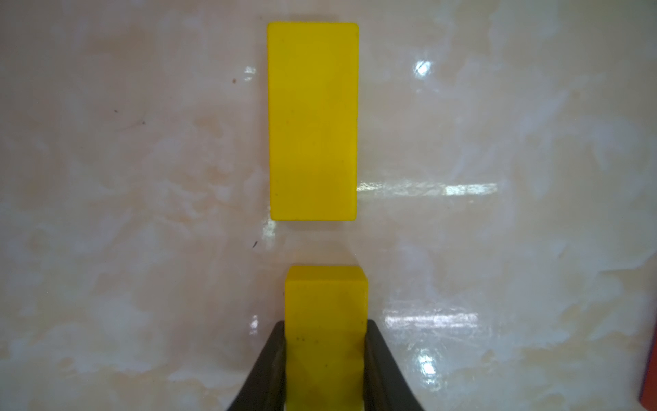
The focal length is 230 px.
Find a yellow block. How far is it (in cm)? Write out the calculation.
Pixel: (311, 50)
Endpoints: (269, 120), (356, 121)
Apparent size = √((356 - 269)² + (121 - 120)²) = 87 px
Real size ≈ 2.9 cm
Distance = focal length · real size / apparent size = 230 · 2.9 / 87 = 7.7 cm
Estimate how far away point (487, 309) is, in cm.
9.8
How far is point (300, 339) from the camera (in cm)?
8.2
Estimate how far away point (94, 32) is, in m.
0.087
